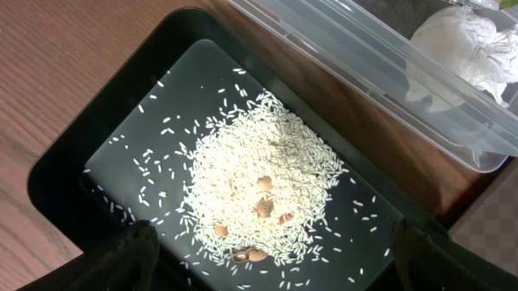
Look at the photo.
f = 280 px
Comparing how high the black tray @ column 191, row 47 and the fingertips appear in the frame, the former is higher.
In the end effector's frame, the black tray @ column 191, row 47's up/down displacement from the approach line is 3.3 centimeters up.
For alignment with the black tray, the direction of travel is left.
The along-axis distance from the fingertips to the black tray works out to 17.5 centimeters.
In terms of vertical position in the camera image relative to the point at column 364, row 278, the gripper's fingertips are further up.
